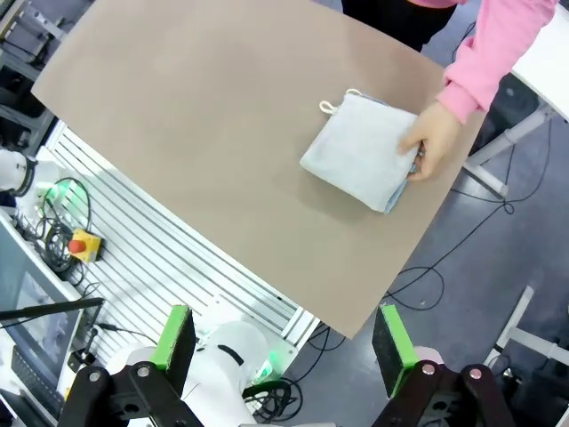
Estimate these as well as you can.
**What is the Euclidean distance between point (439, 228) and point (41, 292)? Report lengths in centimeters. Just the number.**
163.5

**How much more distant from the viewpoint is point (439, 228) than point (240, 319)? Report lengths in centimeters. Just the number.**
68.4

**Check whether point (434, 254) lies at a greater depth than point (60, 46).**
yes

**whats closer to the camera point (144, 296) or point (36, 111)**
point (144, 296)

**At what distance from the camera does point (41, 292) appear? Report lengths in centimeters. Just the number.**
77.1

